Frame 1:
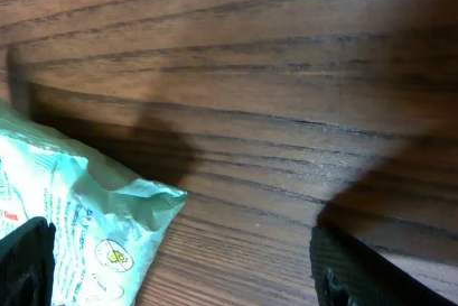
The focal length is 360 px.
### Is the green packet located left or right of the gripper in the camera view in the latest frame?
left

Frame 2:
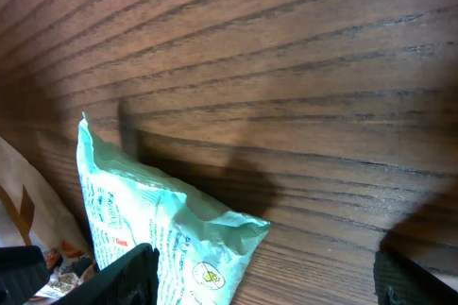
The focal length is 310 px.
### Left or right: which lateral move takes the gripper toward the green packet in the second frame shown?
left

